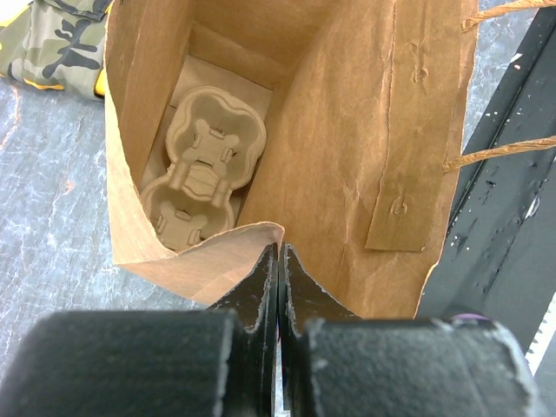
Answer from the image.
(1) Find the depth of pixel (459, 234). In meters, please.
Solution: 0.373 m.
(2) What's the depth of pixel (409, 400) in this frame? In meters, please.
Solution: 0.029 m.
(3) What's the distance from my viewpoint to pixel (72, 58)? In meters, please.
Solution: 0.465 m.
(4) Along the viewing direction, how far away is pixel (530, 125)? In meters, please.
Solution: 0.385 m.
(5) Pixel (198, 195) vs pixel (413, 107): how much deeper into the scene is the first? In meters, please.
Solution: 0.192 m.
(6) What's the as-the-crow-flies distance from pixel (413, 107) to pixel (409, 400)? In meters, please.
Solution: 0.172 m.
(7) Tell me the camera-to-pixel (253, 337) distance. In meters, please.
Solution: 0.041 m.
